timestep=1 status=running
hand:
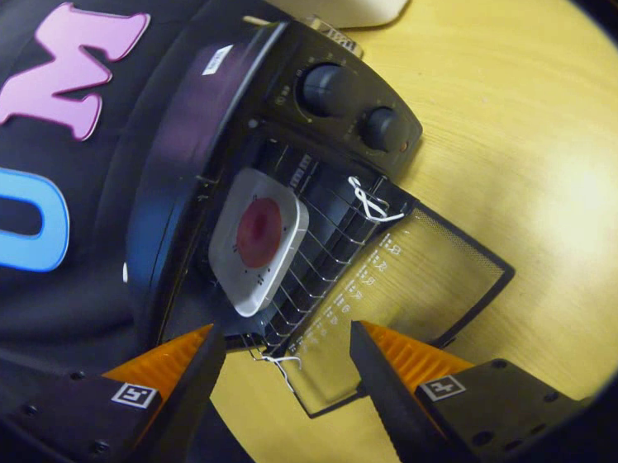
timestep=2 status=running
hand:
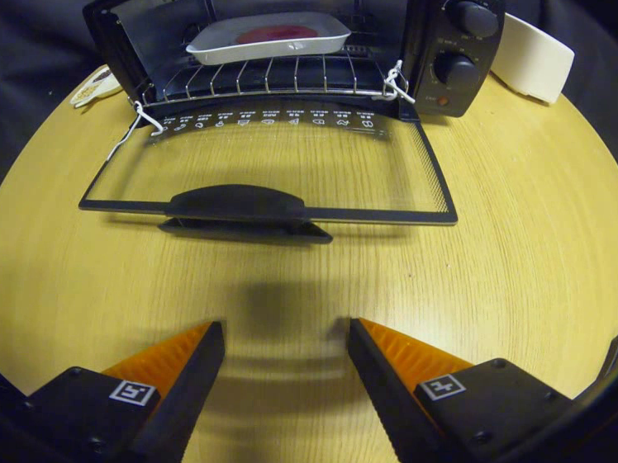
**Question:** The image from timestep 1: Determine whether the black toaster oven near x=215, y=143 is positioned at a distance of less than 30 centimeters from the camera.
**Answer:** Yes

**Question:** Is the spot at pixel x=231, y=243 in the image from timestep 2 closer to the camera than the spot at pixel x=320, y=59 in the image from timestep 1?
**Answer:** No

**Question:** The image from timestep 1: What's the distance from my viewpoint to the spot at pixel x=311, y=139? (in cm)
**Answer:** 16.7 centimeters

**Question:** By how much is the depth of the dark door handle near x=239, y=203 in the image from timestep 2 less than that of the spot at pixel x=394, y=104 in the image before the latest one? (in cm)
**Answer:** 2.5 centimeters

